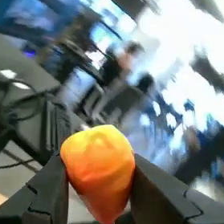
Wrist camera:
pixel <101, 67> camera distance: 3.62 m.
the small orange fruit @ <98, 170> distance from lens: 0.09 m.
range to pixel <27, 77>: 1.11 m.
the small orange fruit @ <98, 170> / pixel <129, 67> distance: 3.69 m.
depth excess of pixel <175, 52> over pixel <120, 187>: 3.97 m.
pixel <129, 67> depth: 3.72 m.
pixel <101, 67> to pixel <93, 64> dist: 0.12 m.
